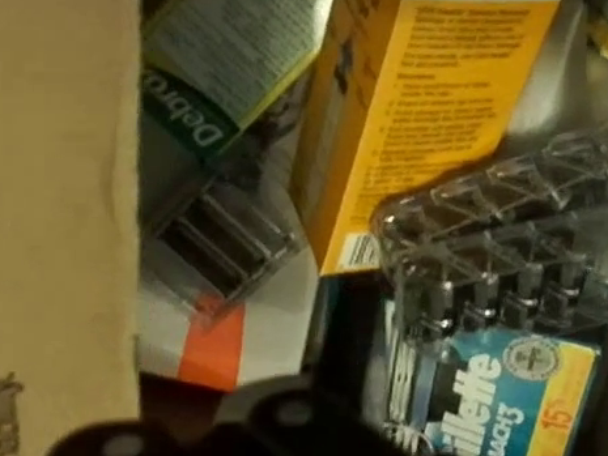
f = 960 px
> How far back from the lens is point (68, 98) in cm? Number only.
16.6
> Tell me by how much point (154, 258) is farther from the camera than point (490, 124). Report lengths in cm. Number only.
8.6
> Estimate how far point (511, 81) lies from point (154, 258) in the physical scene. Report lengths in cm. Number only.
16.1
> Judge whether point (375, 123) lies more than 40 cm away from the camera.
No
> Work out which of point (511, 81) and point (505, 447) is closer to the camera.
point (511, 81)
